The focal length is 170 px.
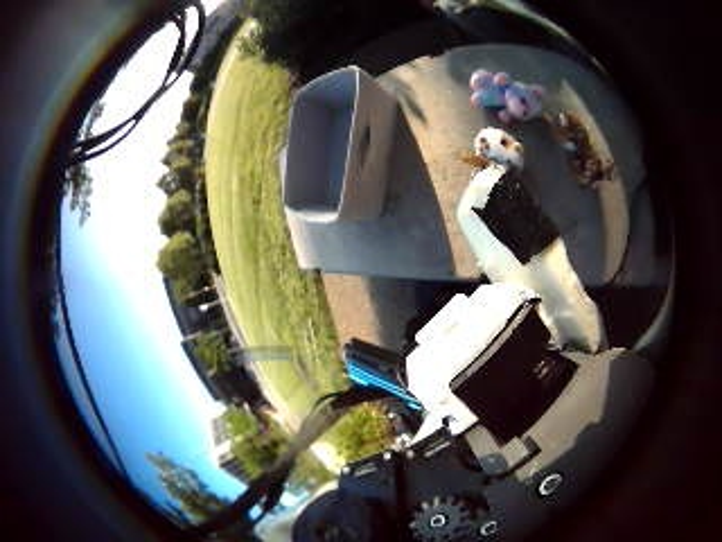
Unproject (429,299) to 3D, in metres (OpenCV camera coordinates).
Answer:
(0.279, 0.127, 0.646)

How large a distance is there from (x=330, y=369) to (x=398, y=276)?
2288mm

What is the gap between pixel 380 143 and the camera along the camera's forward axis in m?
0.334

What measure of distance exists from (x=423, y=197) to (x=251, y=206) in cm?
299.3

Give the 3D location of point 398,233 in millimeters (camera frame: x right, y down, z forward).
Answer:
(104, -90, 450)

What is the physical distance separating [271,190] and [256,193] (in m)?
0.629

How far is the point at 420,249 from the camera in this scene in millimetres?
425

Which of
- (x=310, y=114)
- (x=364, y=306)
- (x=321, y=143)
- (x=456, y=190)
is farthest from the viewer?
(x=364, y=306)

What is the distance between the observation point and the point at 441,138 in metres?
0.301

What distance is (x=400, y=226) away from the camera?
440 millimetres

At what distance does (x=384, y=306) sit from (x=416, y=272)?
0.854 meters

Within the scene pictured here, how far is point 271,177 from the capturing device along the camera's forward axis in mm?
1798

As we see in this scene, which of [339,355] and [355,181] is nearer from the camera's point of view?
[355,181]

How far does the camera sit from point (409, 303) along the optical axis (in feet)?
3.661

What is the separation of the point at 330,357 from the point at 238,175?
146.82 inches

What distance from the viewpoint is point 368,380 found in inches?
16.16

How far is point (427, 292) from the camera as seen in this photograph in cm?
64.8

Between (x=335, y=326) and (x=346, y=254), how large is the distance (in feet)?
4.619

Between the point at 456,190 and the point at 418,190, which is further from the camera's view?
the point at 418,190

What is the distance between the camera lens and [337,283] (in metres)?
1.564

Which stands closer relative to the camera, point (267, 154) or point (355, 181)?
point (355, 181)

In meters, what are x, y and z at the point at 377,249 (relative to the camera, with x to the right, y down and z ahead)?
(0.055, -0.053, 0.509)

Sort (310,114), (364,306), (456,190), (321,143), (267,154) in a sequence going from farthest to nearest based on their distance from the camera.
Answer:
(267,154)
(364,306)
(321,143)
(310,114)
(456,190)
